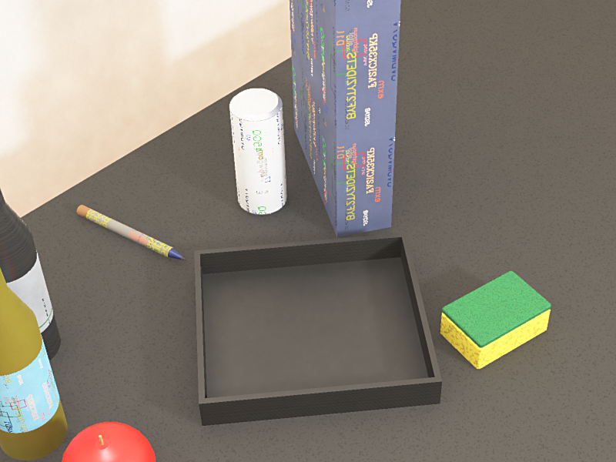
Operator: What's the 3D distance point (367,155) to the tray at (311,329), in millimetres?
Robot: ~181 millimeters
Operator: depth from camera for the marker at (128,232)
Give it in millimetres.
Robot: ~1116 millimeters
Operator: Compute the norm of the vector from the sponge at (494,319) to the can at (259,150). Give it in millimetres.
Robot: ~292 millimeters
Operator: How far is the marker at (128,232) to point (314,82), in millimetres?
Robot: ~250 millimeters
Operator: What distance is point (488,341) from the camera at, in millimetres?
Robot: ~963 millimeters
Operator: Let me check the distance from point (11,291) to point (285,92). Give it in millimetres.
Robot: ~564 millimeters
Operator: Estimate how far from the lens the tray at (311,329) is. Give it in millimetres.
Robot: ~1021 millimeters
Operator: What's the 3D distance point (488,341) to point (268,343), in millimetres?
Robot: ~206 millimeters
